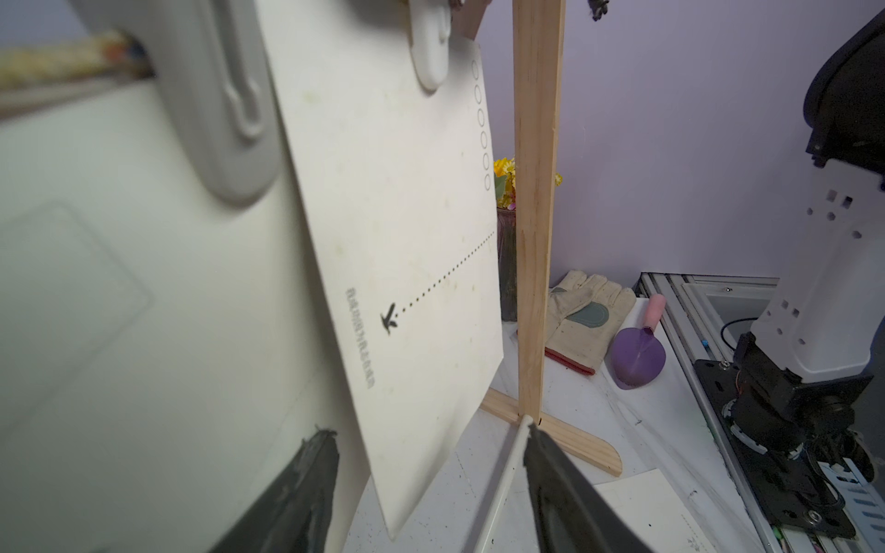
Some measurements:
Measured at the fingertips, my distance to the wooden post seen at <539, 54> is 0.204 meters.
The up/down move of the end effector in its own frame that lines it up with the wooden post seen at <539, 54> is 0.113 meters up.
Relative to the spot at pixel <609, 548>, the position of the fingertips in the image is higher.
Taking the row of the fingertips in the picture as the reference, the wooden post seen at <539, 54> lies above it.
